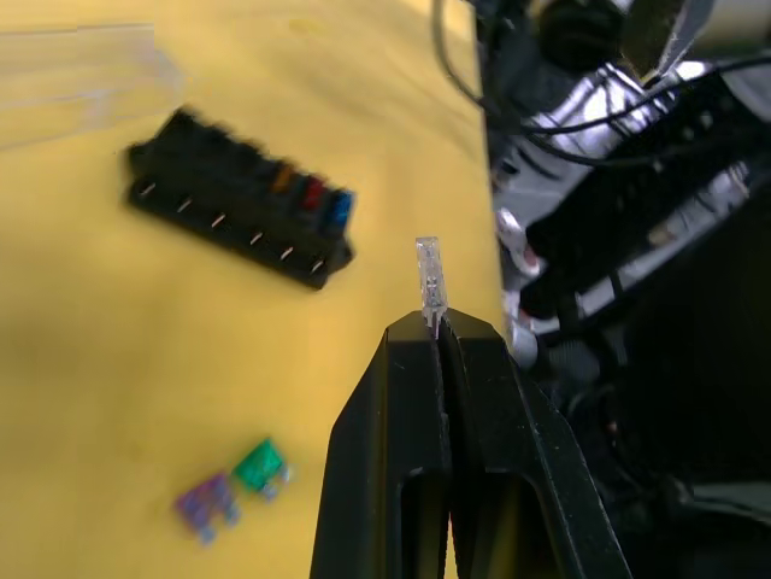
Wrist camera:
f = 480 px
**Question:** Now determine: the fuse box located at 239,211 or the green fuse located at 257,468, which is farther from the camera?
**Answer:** The fuse box lies farther out.

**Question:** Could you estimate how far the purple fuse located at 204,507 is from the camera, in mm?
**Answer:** Approximately 152 millimetres.

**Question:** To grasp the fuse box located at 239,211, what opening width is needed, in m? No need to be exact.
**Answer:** Probably around 0.04 metres.

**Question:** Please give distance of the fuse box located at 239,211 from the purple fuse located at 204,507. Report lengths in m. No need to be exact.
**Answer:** Just about 0.11 metres.

